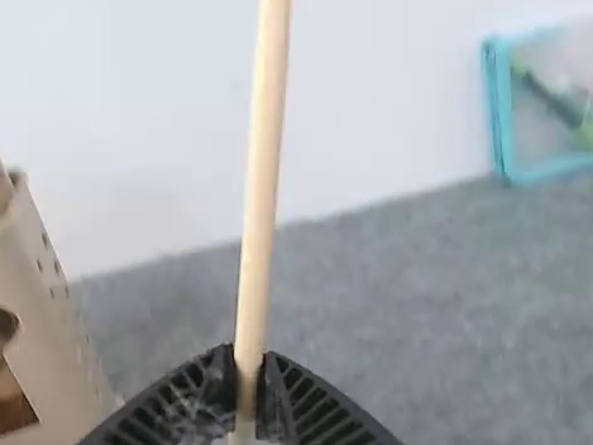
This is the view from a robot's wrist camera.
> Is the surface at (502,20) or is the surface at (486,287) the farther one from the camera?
the surface at (502,20)
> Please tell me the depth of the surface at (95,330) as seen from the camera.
412 mm
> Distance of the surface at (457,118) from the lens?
507 mm
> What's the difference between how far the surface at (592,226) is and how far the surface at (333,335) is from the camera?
58 mm
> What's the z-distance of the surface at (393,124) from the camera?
499 mm
